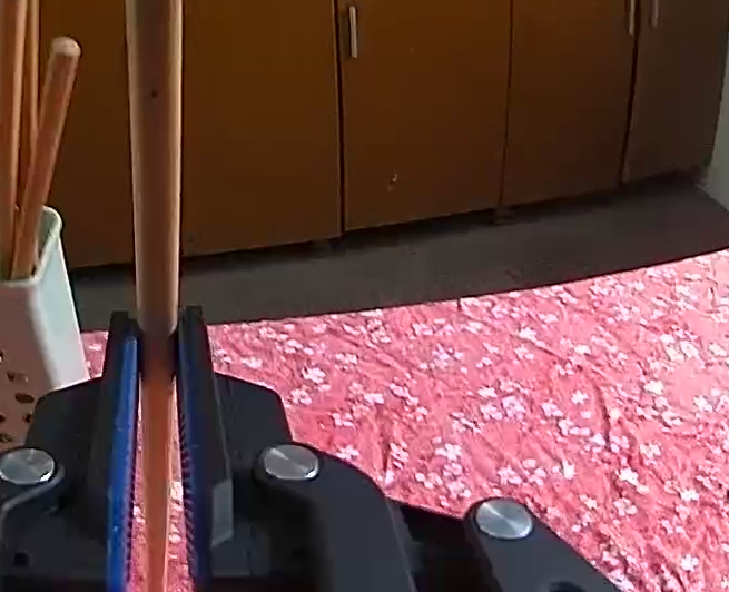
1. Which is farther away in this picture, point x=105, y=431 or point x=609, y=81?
Point x=609, y=81 is further.
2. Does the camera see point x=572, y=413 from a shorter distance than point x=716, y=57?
yes
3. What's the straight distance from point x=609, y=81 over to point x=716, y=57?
Best guess: 39.1 centimeters.
